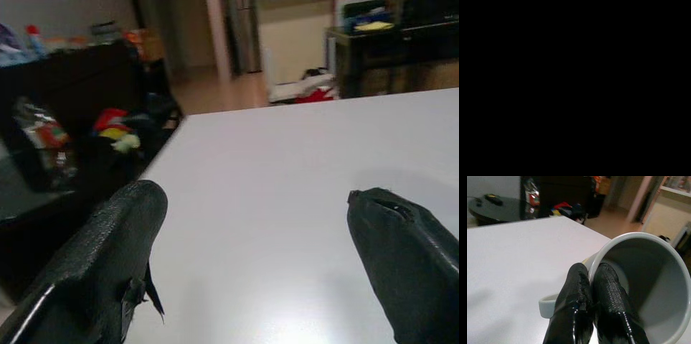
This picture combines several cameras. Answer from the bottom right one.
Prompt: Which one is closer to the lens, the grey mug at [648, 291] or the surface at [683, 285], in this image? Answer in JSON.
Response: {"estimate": "surface at [683, 285]"}

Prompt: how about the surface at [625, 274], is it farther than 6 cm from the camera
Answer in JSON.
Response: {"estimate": true}

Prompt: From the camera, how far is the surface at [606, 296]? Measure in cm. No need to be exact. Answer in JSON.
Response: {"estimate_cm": 6}

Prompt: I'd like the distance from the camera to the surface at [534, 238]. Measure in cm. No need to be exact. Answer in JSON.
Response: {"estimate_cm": 45}

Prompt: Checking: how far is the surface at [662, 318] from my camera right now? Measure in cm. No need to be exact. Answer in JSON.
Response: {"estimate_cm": 10}

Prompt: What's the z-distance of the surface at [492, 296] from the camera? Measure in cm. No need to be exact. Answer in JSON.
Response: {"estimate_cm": 25}

